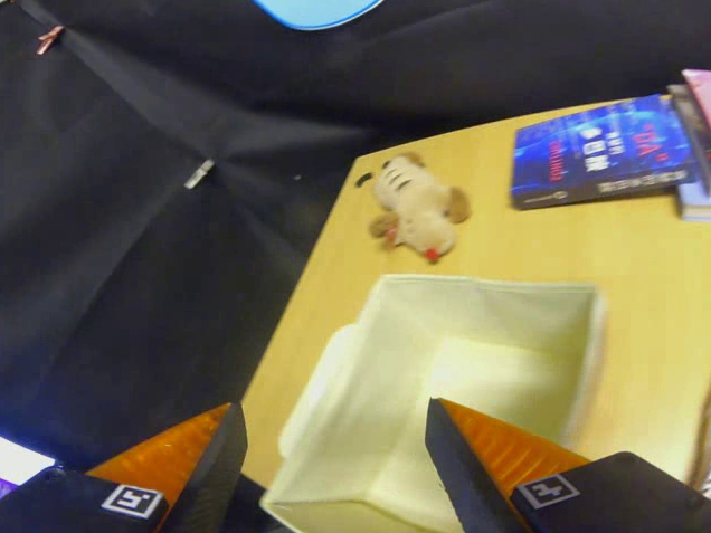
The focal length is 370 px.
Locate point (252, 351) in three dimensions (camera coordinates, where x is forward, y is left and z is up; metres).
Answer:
(1.024, 0.302, -0.288)

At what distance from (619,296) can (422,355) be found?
0.786ft

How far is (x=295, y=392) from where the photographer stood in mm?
564

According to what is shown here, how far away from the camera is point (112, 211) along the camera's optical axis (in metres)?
0.763

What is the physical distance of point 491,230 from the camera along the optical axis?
506 mm

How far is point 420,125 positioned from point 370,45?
252mm

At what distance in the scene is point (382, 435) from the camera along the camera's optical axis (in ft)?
1.136

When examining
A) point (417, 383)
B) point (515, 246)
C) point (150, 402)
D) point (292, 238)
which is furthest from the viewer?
point (292, 238)

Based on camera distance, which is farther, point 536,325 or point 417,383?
point 417,383

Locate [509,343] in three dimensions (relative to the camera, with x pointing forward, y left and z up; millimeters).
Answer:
(362, -165, -94)

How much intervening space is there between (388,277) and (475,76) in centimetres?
57.1

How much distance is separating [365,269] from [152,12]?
2.789 feet

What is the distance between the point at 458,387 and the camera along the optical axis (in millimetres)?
382

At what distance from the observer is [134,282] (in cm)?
79.7

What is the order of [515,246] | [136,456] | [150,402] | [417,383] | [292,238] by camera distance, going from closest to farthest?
[136,456] < [417,383] < [515,246] < [150,402] < [292,238]

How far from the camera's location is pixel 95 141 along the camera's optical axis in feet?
2.360

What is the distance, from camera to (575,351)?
1.042ft

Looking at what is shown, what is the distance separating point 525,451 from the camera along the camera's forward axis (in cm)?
9.4

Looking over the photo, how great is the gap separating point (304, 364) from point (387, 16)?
2.431ft

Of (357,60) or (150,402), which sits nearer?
(357,60)

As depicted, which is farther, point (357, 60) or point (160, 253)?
point (160, 253)

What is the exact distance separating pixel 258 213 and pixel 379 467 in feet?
3.022

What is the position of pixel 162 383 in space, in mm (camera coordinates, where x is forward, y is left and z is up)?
(811, 494, -352)
